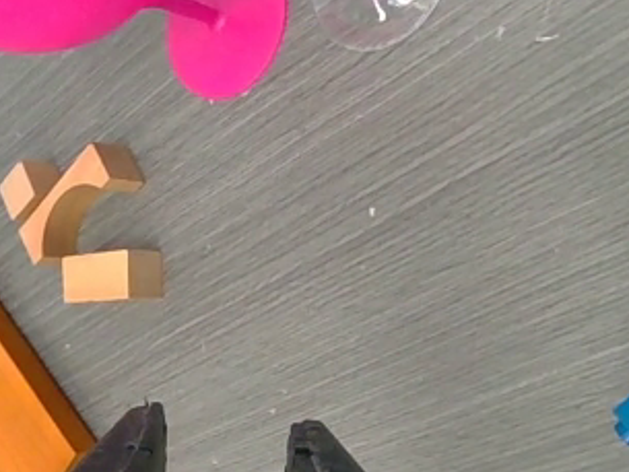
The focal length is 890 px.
Tell me the distance from the viewpoint to pixel 366,332. Use centimetres. Just the number. Answer: 38.2
Find the depth of pixel 11,334. Use centimetres. Just the number. Answer: 50.8
Tell me the distance from the viewpoint to pixel 13,372. Use centimetres. Just the number. Answer: 48.9
How distant is pixel 547,200 from pixel 176,157, in centimetres? Just the number. Answer: 19.3
Estimate the distance from the camera to pixel 462,128. Use centimetres. Just the number. Answer: 36.3
quick q: pixel 489,266 under 20 centimeters from the cam? Return a boolean. Answer: False
Give me the depth of pixel 547,200. Use centimetres. Just the number. Answer: 34.1
Please tell me the depth of pixel 176,157 as seen from the camera. Use centimetres. Just the number. Answer: 45.3
